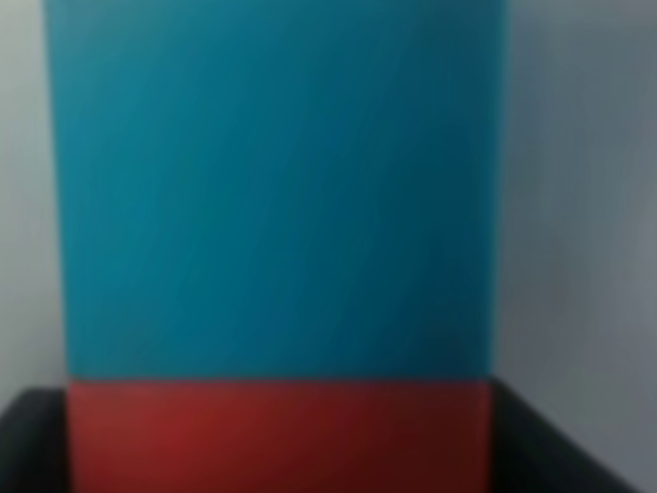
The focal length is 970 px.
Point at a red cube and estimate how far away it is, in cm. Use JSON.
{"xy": [279, 473], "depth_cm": 10.1}
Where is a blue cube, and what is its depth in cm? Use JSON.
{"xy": [274, 155], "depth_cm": 9.3}
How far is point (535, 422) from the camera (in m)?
0.111
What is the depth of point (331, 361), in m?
0.098
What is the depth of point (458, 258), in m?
0.098
